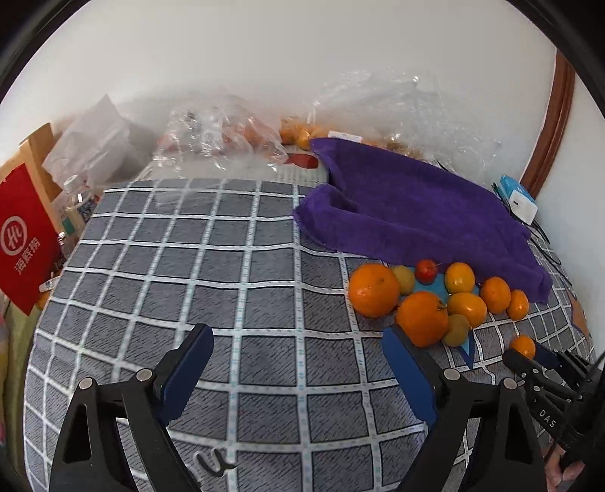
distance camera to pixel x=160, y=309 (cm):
15
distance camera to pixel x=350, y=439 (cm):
11
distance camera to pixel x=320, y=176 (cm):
31
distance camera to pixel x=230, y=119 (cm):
28
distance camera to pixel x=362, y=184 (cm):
29
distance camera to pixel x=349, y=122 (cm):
36
